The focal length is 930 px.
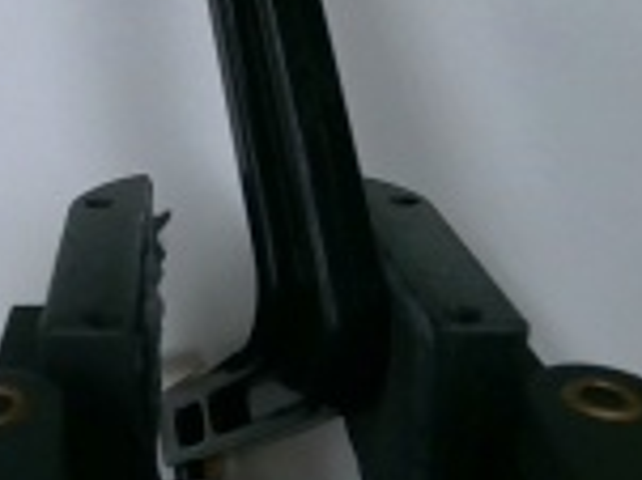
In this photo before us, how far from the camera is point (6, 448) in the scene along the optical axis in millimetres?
62

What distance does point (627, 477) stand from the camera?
0.07m

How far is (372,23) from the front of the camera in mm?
163

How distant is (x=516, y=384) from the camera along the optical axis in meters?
0.08

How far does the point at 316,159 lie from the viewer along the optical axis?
8.6cm

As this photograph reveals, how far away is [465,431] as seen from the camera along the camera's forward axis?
77 millimetres

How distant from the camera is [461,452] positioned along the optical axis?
78mm

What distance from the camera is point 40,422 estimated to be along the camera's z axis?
6.5 centimetres
